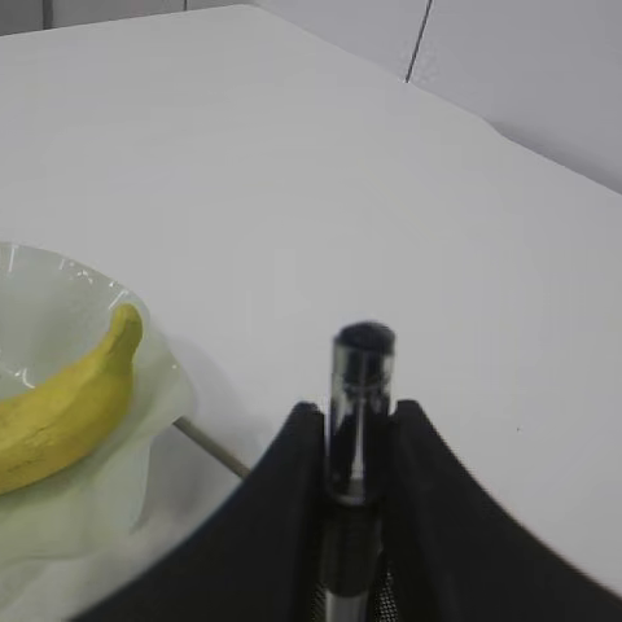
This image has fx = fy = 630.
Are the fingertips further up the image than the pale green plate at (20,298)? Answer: no
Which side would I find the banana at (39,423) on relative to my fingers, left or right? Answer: left
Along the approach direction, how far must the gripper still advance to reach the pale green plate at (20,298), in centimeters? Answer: 22.0 cm
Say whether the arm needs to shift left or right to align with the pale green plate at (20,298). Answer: left
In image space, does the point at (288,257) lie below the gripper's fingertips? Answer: no
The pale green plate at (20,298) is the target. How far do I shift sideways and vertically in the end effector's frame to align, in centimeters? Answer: 17.7 cm left and 7.8 cm down
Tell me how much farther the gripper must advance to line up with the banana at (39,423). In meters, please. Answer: 0.140 m
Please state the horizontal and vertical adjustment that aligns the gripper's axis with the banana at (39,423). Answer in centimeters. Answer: 13.8 cm left and 10.1 cm down
